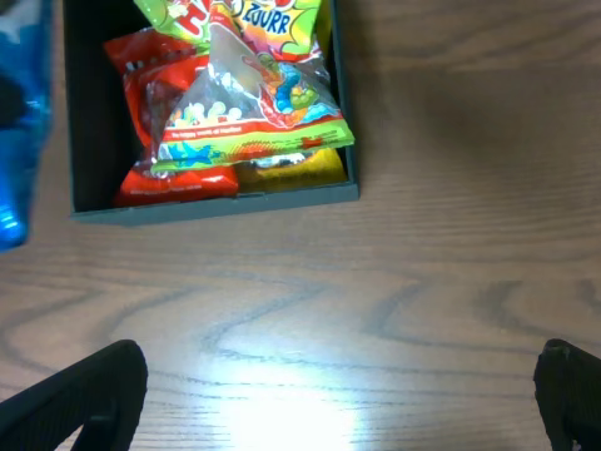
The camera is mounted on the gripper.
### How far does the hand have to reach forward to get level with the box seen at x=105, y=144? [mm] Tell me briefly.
246 millimetres.

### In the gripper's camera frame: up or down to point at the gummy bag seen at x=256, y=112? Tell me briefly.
Needs to go up.

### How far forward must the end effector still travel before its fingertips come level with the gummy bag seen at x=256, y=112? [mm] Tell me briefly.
Around 189 millimetres to go.

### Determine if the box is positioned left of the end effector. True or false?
True

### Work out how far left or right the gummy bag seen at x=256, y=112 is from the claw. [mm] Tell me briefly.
Just about 52 millimetres left.

